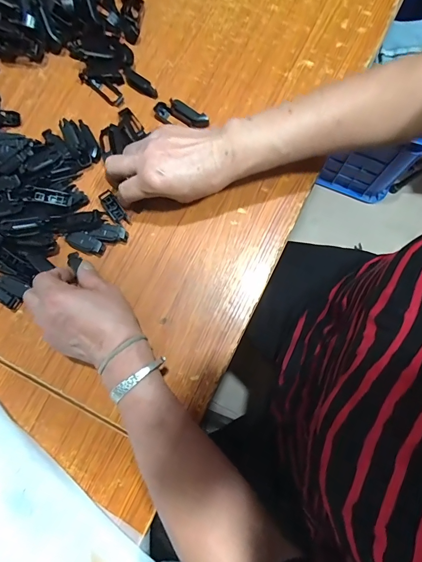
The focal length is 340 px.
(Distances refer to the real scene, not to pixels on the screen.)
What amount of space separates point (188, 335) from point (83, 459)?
171 mm

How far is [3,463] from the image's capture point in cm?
35.4

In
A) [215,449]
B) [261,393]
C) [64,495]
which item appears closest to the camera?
[215,449]

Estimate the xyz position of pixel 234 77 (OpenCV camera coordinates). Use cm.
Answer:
(3.1, -26.1, 43.3)

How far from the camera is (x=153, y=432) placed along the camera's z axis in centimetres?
28.3

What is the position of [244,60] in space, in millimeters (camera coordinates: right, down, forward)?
(44, -284, 434)

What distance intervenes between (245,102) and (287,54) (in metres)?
0.087

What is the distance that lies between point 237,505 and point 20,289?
1.023ft

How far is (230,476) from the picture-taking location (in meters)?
0.293

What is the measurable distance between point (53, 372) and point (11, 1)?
0.473m

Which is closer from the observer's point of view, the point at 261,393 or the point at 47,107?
the point at 47,107

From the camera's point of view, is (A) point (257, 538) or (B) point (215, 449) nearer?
(A) point (257, 538)

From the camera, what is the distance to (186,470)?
10.77 inches

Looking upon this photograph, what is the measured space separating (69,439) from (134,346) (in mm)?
151

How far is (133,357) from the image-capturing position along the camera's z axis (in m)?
0.305

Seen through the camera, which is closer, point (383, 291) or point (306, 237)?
point (383, 291)

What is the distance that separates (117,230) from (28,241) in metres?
0.096

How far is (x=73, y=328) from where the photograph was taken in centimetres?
31.1

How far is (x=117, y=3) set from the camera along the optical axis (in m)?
0.463

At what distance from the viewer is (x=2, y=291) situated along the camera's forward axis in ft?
1.243

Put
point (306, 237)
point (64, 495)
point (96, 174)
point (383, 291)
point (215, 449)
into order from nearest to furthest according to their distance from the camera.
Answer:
point (383, 291)
point (215, 449)
point (64, 495)
point (96, 174)
point (306, 237)

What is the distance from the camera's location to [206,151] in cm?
32.9

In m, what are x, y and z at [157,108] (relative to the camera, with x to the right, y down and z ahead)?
(-0.067, -0.215, 0.421)
